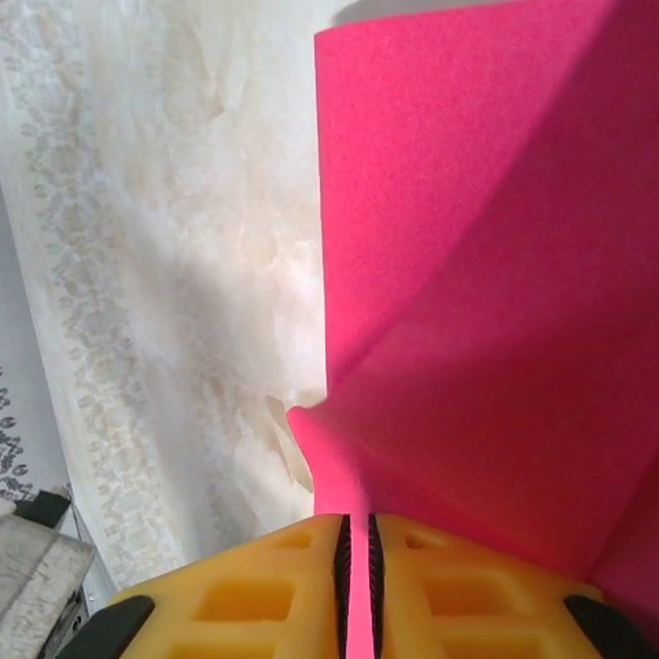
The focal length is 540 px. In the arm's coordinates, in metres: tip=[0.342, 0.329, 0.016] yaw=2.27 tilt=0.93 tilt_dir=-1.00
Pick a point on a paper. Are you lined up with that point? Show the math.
Paper: pixel (560, 179)
Spot straight below the gripper: (400, 519)
Offset right in the image ≈ 0.025 m
Offset up in the image ≈ 0.061 m
Image right, in the arm's axes = (cos(yaw), sin(yaw)) = (cos(2.27), sin(2.27)) = (-0.644, 0.765)
Image up, in the arm's axes = (-sin(yaw), cos(yaw)) = (-0.765, -0.644)
Move = offset right * image right + offset up * image up = 0.025 * (-0.644, 0.765) + 0.061 * (-0.765, -0.644) = (-0.063, -0.020) m
Goal = tip + move = (0.342, 0.329) + (-0.063, -0.020) = (0.279, 0.309) m
Length of the move = sqrt((-0.063)^2 + (-0.020)^2) = 0.066 m
Lined up (within 0.02 m)? 0.066 >= 0.02, so no
